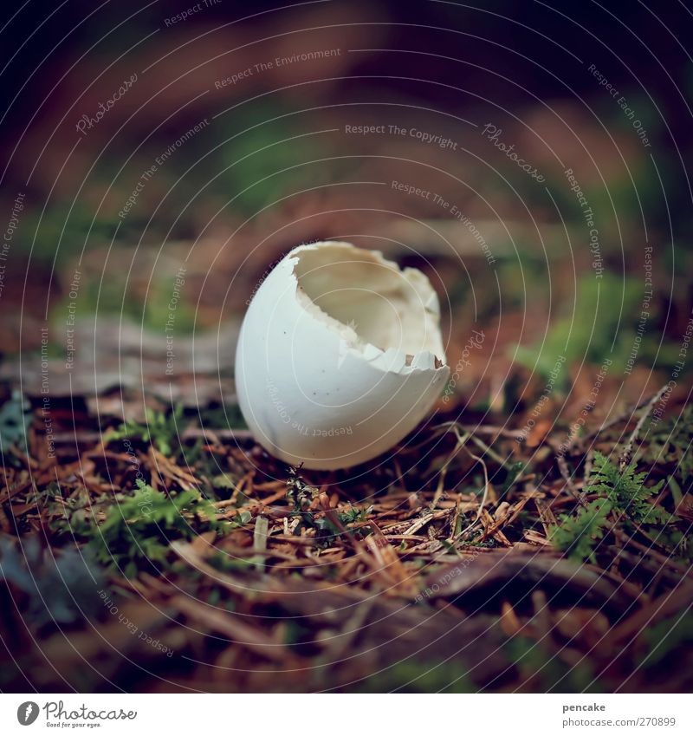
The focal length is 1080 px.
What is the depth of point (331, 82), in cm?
19.8
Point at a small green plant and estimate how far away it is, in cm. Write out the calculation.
Position in the image: (150, 527)
Edges: (93, 550), (209, 503)
Apparent size = sqrt((209 - 93)^2 + (550 - 503)^2) = 125 px
Physical size ≈ 1.7 cm
Distance = focal length * physical size / apparent size = 1080 * 1.7 / 125 = 14.7 cm
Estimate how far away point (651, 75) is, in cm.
18.7
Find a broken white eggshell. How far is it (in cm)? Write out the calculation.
Position in the image: (338, 355)
Edges: (293, 463), (381, 255)
Apparent size = sqrt((381 - 293)^2 + (463 - 255)^2) = 226 px
Physical size ≈ 3.3 cm
Distance = focal length * physical size / apparent size = 1080 * 3.3 / 226 = 15.8 cm
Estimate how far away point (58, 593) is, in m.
0.145
